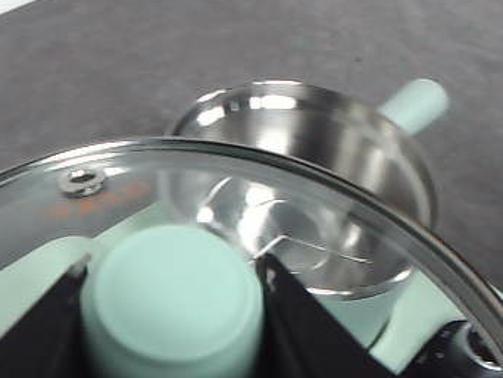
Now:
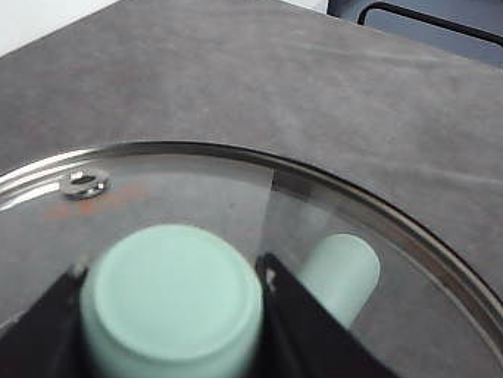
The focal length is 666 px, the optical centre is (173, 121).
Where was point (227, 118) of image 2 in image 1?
[362, 4]
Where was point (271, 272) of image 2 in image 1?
on the gripper
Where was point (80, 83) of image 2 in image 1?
out of view
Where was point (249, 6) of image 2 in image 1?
out of view
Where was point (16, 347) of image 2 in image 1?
on the gripper
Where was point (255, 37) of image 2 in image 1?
out of view
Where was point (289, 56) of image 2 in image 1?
out of view
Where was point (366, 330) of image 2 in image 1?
[435, 158]
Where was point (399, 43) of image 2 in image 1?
out of view
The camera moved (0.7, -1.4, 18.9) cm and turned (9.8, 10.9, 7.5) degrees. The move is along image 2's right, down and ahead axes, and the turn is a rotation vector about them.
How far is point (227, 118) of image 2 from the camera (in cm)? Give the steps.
Match in image 1: (362, 4)
Lens distortion: small
Corrected for the turn = (362, 4) rotated by (-9.8, -10.9, -7.5) degrees = (220, 107)
Disparity in y = 107 − 118 = -11 px
Pixels from centre = 107 − 121 = -14 px
Depth = (focal length × move down − pixels from centre × move ahead) ÷ disparity = (666 × (-1.4) − (-14) × 18.9) ÷ (-11) = (-932.4 − (-264.6)) ÷ (-11) = -667.8 ÷ (-11) = 60.7 cm
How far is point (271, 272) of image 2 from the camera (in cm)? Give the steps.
Match in image 1: it moves with the camera, so can't triangulate
Depth by eye ≈ 11.2 cm
